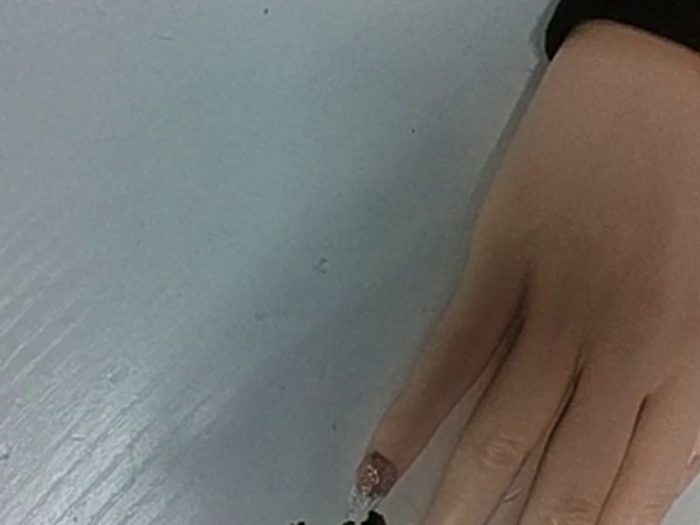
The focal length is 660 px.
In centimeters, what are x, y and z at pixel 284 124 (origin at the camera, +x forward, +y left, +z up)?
(15.5, 1.6, 3.3)

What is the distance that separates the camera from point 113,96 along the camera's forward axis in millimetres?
150

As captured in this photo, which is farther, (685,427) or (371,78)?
(371,78)

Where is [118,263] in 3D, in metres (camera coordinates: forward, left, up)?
(0.148, 0.054, -0.001)

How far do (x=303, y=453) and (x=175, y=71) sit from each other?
97 mm

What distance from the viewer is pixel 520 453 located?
0.135 m

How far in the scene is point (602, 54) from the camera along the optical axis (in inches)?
5.31

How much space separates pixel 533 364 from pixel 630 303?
0.024m

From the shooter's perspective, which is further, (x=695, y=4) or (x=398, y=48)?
(x=398, y=48)

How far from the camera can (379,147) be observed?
15.8cm

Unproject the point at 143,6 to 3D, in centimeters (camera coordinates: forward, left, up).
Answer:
(15.2, 5.3, 6.5)

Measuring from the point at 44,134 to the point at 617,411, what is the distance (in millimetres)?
148

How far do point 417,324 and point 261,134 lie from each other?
59 millimetres

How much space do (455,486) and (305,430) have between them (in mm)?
37

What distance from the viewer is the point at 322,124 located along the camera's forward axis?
0.513 feet

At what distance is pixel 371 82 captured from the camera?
0.159m

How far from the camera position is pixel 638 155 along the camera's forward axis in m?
0.130

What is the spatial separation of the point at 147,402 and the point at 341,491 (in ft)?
0.165

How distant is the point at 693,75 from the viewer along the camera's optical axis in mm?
129

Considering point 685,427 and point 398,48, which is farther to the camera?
point 398,48

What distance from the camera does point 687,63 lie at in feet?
0.424
